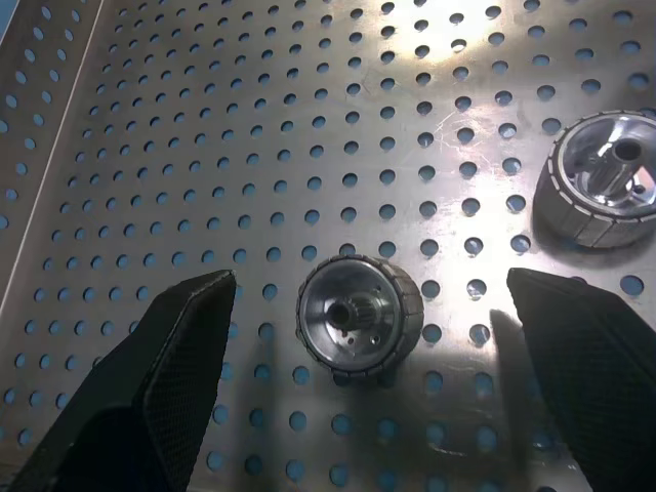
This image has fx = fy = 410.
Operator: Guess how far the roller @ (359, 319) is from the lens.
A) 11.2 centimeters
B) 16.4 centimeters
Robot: A
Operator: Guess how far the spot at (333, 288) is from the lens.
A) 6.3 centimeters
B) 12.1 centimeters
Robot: B
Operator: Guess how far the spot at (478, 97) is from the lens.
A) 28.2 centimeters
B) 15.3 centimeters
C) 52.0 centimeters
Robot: B
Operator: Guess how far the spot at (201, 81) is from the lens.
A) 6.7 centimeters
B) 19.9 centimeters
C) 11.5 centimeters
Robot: B
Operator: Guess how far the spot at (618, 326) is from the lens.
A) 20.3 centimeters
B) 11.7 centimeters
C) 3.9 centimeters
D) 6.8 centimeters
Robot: D
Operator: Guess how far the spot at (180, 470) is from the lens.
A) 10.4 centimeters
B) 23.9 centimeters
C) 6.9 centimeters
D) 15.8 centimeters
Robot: C
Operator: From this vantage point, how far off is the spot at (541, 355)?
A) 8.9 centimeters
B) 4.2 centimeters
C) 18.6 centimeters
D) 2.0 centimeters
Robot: A
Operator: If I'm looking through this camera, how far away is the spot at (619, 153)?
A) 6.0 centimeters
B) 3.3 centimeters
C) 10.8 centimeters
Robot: C
